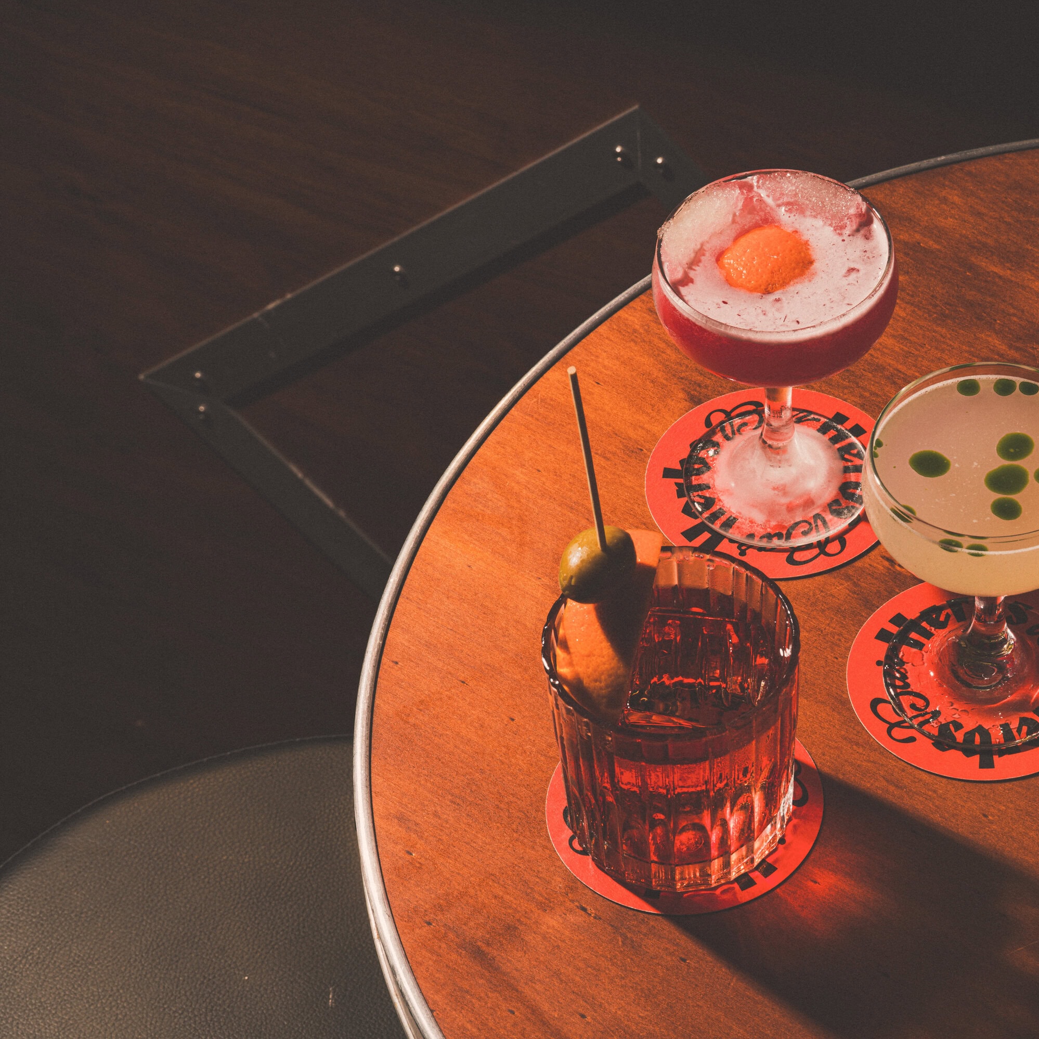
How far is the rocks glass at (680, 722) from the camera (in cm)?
147.6
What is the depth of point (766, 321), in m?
1.52
